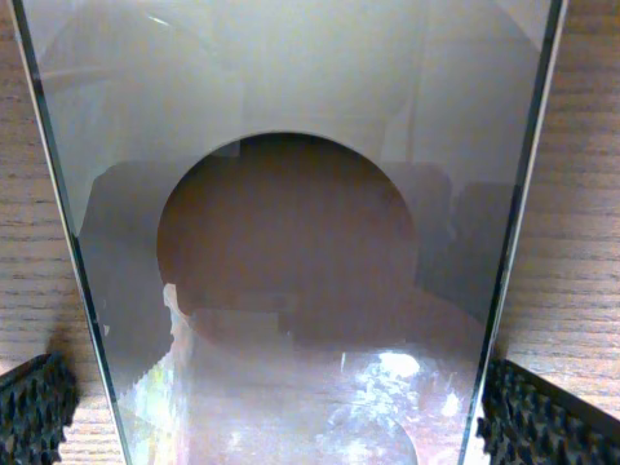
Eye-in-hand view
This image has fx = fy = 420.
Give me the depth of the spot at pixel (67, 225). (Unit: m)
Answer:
About 0.071 metres.
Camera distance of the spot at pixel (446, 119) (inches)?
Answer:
About 2.6 inches.
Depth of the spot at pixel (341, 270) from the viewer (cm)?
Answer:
About 7.8 centimetres.
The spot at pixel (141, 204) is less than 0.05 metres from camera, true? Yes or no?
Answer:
No.
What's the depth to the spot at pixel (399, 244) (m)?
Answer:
About 0.076 metres.
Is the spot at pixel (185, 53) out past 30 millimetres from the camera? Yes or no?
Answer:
Yes.
